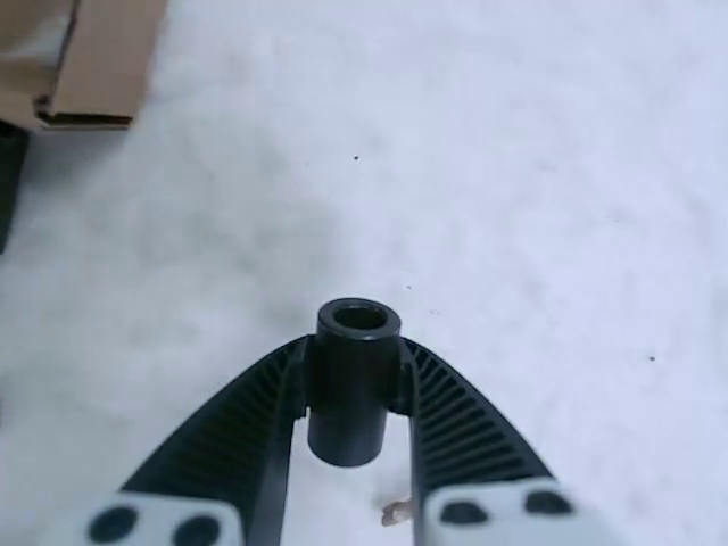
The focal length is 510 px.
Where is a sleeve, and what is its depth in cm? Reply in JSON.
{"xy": [354, 398], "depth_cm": 11.6}
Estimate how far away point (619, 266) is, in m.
0.138
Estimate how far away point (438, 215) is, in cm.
13.5
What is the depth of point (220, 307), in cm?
14.6
